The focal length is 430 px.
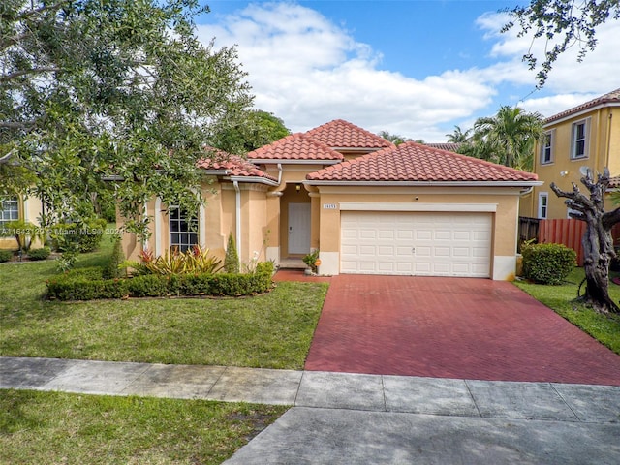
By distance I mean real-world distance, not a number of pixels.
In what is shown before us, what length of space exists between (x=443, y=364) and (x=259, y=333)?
3.76m

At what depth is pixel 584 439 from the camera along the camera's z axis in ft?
17.4

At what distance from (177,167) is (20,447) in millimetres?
4120

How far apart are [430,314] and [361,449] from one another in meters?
6.28

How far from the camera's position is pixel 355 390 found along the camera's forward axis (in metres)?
6.58

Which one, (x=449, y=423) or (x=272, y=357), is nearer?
(x=449, y=423)

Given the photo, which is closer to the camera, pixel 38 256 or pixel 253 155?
pixel 253 155

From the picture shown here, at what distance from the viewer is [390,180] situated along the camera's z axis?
48.3 feet

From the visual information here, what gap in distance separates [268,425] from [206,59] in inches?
262

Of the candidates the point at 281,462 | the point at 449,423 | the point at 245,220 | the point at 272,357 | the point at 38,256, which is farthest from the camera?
the point at 38,256

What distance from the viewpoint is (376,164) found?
16.0 metres

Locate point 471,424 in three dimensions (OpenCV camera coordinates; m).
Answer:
(2.11, 2.51, 5.62)

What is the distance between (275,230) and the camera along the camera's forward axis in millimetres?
17000

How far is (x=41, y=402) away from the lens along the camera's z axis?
6086mm

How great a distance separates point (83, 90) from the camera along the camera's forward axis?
21.1 feet

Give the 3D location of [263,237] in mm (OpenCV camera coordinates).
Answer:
(-1792, 203, 16422)

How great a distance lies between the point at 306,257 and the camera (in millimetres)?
15789

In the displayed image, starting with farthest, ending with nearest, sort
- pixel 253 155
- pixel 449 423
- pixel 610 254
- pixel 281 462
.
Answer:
pixel 253 155 > pixel 610 254 > pixel 449 423 > pixel 281 462

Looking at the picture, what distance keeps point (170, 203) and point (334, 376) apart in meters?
3.80

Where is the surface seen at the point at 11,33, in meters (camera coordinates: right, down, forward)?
(-5.17, -3.44, 7.45)

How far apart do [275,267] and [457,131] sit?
4259 cm

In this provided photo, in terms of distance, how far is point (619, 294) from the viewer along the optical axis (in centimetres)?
1279

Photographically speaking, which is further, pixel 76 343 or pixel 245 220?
pixel 245 220
